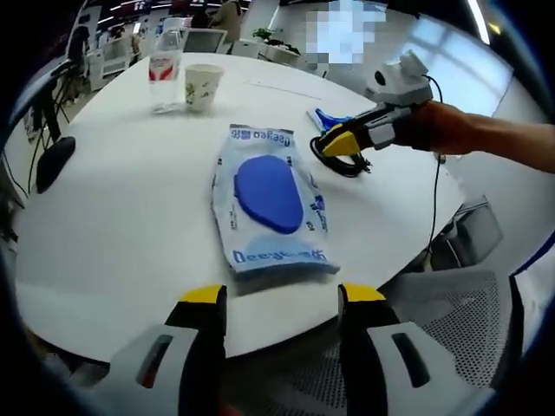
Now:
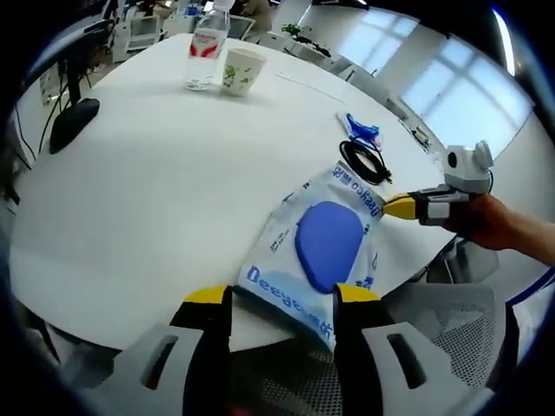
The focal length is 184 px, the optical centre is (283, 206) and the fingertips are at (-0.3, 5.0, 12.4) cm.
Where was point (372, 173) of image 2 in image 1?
[348, 166]
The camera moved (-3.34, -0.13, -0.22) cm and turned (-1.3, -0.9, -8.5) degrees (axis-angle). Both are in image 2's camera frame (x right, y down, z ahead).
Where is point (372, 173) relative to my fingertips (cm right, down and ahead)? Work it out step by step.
In image 1: (348, 166)
Lens distortion: too large to triangulate
Depth by eye ≈ 29.7 cm
Right of the camera ≈ 16.0 cm
Down from the camera ≈ -5.9 cm
Offset = (right, down, depth) - fingertips = (16.0, -5.9, 29.7) - (-0.3, 5.0, 12.4) = (16.3, -10.9, 17.3) cm
Between the fingers? no
